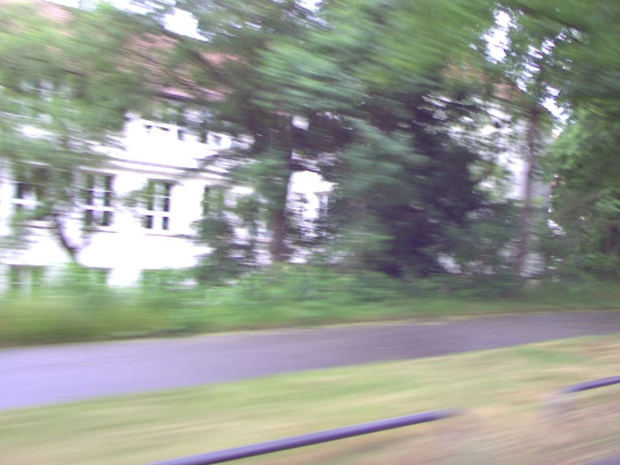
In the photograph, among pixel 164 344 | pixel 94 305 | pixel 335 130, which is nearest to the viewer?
pixel 164 344

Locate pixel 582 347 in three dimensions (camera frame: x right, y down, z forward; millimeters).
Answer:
(3136, 1272, 7666)

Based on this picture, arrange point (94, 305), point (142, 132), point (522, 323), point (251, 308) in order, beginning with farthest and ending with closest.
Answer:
point (142, 132)
point (522, 323)
point (251, 308)
point (94, 305)

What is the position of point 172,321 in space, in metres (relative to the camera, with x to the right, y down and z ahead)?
(-1.76, 1.10, 9.07)

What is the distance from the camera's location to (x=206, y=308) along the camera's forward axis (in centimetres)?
973

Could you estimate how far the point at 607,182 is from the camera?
62.0ft

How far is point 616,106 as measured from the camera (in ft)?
46.7

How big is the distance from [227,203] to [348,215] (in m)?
9.16

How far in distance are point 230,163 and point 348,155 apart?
32.2ft

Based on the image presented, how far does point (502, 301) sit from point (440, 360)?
6.85m

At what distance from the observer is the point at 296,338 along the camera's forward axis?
29.1 ft

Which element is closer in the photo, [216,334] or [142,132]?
[216,334]

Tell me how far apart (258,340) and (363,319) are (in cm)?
268

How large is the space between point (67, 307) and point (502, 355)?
16.8 ft

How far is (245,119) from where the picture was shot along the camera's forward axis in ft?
59.9

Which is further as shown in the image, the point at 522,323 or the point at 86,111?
the point at 86,111

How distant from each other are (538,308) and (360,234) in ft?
14.1

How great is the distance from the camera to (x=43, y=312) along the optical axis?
8.35 meters

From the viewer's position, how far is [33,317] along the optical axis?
27.0ft

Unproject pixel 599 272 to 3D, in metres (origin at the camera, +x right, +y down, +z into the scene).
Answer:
(9.13, 1.20, 21.06)

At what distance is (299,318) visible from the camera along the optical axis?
1016cm

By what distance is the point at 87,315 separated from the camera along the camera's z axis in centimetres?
852

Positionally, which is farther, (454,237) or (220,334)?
(454,237)
